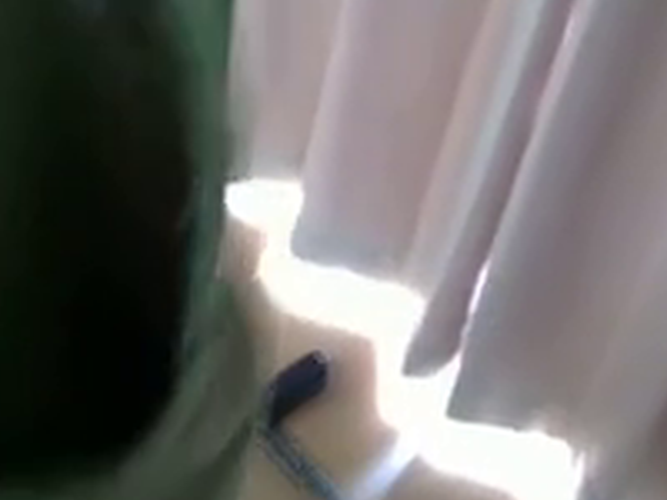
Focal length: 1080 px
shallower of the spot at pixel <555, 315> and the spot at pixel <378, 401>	spot at pixel <555, 315>
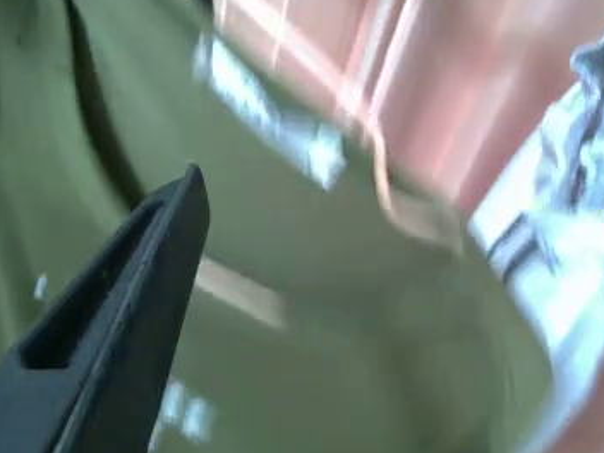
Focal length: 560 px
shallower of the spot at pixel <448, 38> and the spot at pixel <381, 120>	spot at pixel <448, 38>
